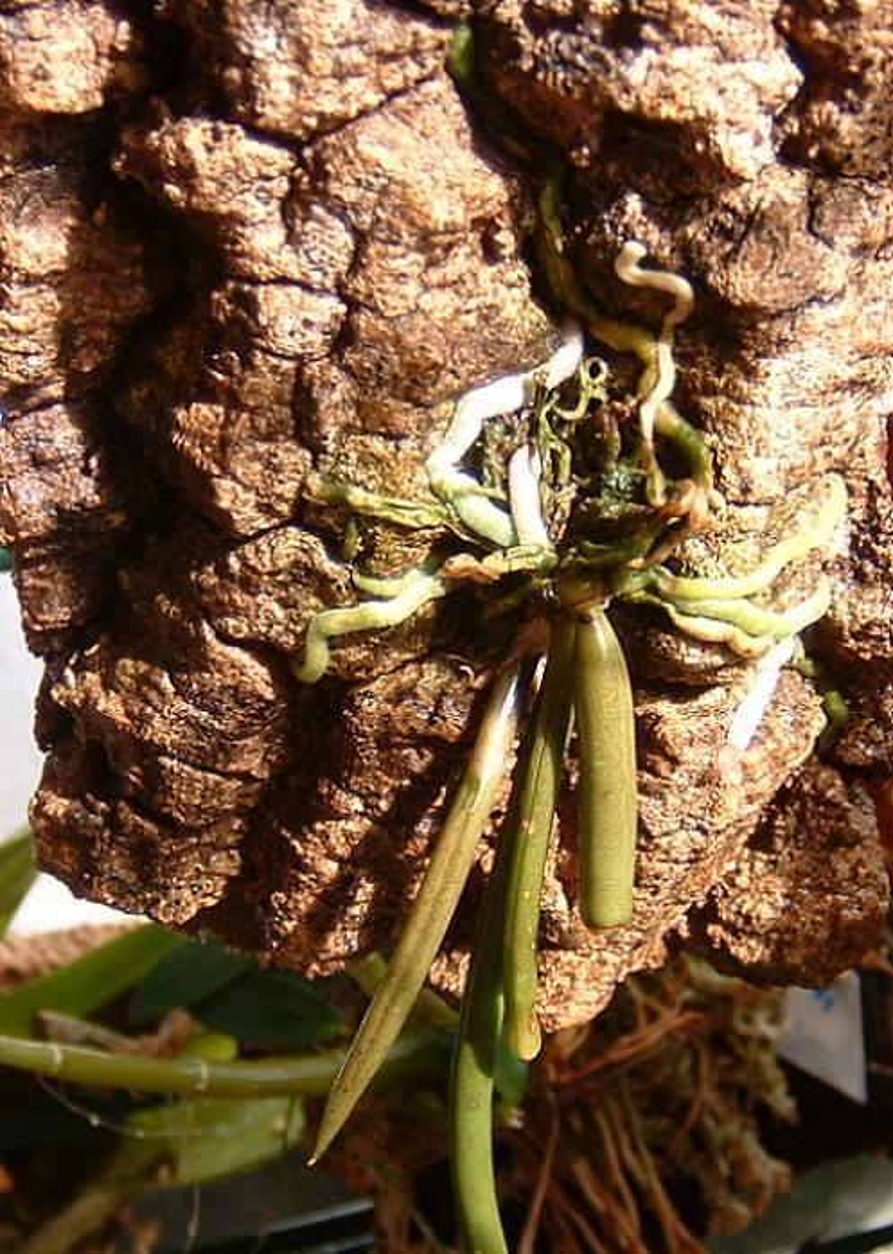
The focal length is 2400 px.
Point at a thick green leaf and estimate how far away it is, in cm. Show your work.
Location: (207, 1139)
Edges: (117, 1157), (304, 1120)
Size in pixels = sqrt((304 - 117)^2 + (1157 - 1120)^2) = 191 px
True size ≈ 2.7 cm
Depth = focal length * true size / size in pixels = 2400 * 2.7 / 191 = 33.9 cm
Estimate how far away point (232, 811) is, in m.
0.220
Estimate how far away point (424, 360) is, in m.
0.192
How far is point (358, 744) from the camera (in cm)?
21.1
